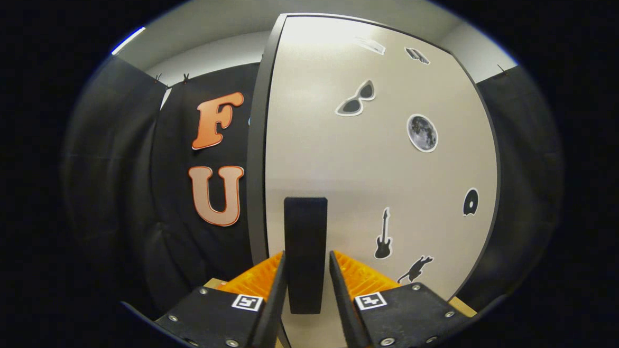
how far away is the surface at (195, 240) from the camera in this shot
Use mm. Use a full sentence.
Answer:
Along the camera's viewing axis, the surface at (195, 240) is 650 mm out.
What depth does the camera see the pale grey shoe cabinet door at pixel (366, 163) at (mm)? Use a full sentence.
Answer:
The distance between the camera and the pale grey shoe cabinet door at pixel (366, 163) comes out to 152 mm.
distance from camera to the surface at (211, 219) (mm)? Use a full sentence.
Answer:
Seen from the camera, the surface at (211, 219) lies at a depth of 660 mm.
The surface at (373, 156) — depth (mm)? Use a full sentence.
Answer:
From the lens, the surface at (373, 156) is about 152 mm away.
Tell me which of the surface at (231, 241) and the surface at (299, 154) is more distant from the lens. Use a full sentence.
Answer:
Given the surface at (231, 241) and the surface at (299, 154), the farther one from the lens is the surface at (231, 241).
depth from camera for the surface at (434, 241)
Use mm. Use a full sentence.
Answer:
The depth at the surface at (434, 241) is 146 mm.
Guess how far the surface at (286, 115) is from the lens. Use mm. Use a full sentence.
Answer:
Along the camera's viewing axis, the surface at (286, 115) is 157 mm out.
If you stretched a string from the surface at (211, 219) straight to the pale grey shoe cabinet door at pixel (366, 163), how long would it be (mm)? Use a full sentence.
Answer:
The distance of the surface at (211, 219) from the pale grey shoe cabinet door at pixel (366, 163) is about 745 mm.
